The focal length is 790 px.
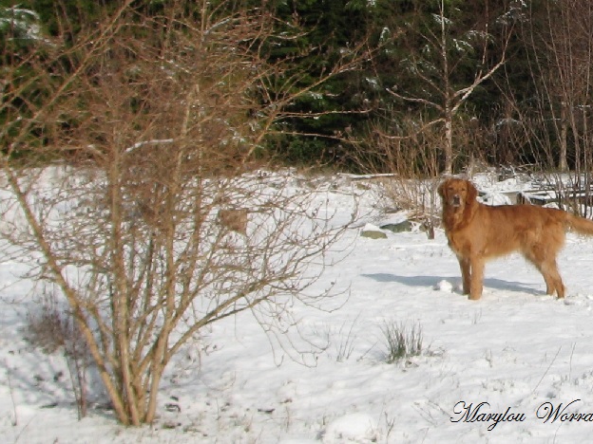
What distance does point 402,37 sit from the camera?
971 inches

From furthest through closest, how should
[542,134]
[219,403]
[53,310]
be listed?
[542,134] > [53,310] > [219,403]

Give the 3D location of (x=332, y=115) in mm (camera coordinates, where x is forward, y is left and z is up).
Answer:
(26690, -1199, 3597)

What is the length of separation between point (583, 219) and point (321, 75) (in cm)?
443

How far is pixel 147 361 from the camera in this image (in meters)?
5.11

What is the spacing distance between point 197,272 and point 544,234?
4.84 meters

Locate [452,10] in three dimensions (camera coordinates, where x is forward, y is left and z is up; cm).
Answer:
(2536, -499, 676)

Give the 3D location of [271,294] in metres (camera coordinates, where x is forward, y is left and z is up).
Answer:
(5.06, 0.16, -0.46)

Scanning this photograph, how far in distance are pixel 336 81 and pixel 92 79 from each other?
22.0 m

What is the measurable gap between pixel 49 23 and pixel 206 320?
5751mm

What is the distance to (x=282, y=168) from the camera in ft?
17.2

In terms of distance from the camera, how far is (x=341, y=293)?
7.65m

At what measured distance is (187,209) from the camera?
4.69 meters

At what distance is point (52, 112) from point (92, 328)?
2679 mm

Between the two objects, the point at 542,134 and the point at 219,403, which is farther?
the point at 542,134

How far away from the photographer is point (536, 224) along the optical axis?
28.0ft

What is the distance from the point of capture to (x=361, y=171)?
2039cm

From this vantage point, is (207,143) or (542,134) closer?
(207,143)

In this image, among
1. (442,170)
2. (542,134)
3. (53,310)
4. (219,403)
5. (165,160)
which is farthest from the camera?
(542,134)

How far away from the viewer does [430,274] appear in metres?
9.84

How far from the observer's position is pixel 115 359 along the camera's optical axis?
17.0 feet

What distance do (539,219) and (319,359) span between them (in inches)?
137

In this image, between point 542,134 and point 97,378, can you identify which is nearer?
point 97,378
